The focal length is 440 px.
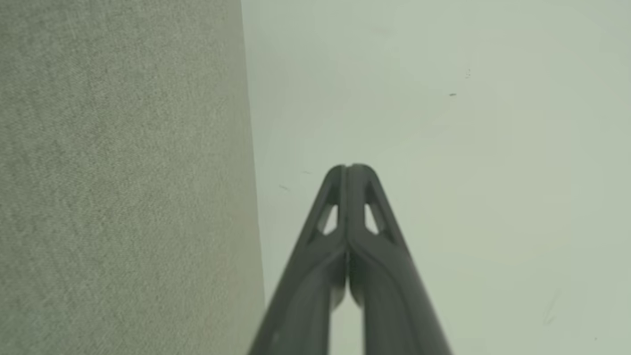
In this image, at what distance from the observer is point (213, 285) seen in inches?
11.64

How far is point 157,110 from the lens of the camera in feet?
0.627

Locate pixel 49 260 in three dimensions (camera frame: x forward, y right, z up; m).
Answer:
(0.148, -0.086, -0.027)

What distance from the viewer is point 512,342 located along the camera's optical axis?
0.786 meters

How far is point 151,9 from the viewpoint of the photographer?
0.567 ft

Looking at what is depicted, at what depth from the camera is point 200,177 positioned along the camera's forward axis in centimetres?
24.8

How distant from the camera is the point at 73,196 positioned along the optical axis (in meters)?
0.152

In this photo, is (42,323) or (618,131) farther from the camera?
(618,131)

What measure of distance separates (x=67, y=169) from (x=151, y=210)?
5.9cm

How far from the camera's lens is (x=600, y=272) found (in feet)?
2.237

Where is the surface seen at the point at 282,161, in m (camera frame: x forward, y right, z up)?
(0.692, -0.052, 0.026)

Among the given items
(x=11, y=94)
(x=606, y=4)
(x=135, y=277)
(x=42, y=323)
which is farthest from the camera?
(x=606, y=4)

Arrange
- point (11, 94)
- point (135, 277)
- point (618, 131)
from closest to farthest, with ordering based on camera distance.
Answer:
point (11, 94) < point (135, 277) < point (618, 131)

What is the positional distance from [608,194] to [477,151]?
0.200 m

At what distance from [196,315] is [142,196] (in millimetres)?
112

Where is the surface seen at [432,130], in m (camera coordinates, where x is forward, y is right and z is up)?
(0.617, 0.168, 0.068)

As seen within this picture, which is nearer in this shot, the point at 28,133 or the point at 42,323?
the point at 28,133

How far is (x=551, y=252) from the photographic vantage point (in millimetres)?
676

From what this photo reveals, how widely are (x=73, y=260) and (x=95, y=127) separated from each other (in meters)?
0.047

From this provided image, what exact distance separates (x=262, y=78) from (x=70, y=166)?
19.10 inches

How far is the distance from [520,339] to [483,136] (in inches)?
16.22

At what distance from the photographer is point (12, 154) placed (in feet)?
0.414
